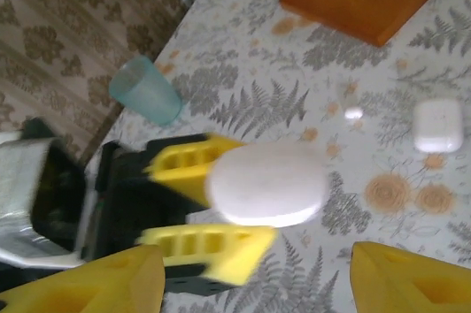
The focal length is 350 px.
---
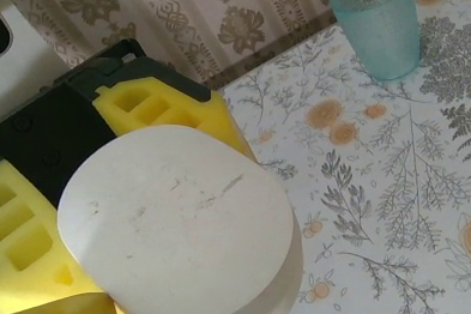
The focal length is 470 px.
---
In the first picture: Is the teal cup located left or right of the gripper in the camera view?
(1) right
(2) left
2
